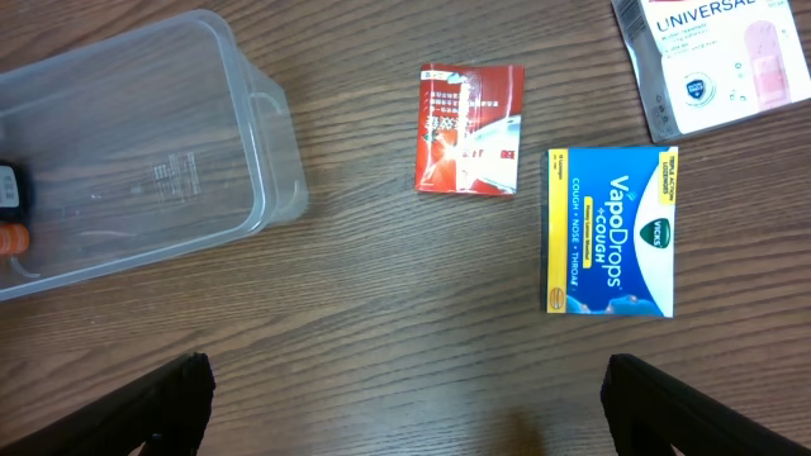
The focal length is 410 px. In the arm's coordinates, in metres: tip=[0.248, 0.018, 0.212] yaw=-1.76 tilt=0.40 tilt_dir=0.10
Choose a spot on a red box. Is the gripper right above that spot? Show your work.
Red box: at (472, 95)
Spot straight below the gripper: (438, 257)
Gap right in the image ~ 0.023 m
Gap up in the image ~ 0.115 m
Image right, in the arm's axes = (cos(yaw), sin(yaw)) = (cos(-1.76), sin(-1.76)) = (-0.188, -0.982)
Image up, in the arm's axes = (-sin(yaw), cos(yaw)) = (0.982, -0.188)
Move = gap right * image right + gap up * image up = 0.023 * (-0.188, -0.982) + 0.115 * (0.982, -0.188) = (0.109, -0.044) m
Target = tip + move = (0.248, 0.018) + (0.109, -0.044) = (0.357, -0.026) m
Length of the move = sqrt(0.109**2 + (-0.044)**2) = 0.118 m
Lined up (within 0.02 m)? 0.118 >= 0.02, so no
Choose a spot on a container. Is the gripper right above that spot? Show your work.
Container: at (147, 138)
Spot straight below the gripper: (438, 257)
Gap right in the image ~ -0.250 m
Gap up in the image ~ 0.097 m
Image right, in the arm's axes = (cos(yaw), sin(yaw)) = (cos(-1.76), sin(-1.76)) = (-0.188, -0.982)
Image up, in the arm's axes = (-sin(yaw), cos(yaw)) = (0.982, -0.188)
Move = gap right * image right + gap up * image up = -0.250 * (-0.188, -0.982) + 0.097 * (0.982, -0.188) = (0.142, 0.227) m
Target = tip + move = (0.248, 0.018) + (0.142, 0.227) = (0.390, 0.245) m
Length of the move = sqrt(0.142**2 + 0.227**2) = 0.268 m
Lined up (within 0.02 m)? 0.268 >= 0.02, so no
